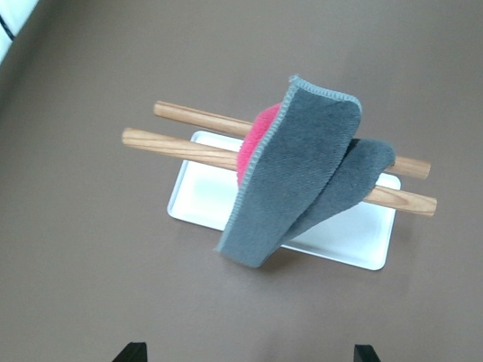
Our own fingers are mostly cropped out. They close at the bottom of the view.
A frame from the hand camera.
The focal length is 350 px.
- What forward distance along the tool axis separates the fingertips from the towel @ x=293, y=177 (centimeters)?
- approximately 8.7 cm
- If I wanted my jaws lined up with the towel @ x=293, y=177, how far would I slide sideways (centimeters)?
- 2.4 cm to the right
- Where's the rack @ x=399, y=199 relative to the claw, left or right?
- right
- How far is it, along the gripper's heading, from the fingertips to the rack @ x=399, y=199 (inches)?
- approximately 3.5 in
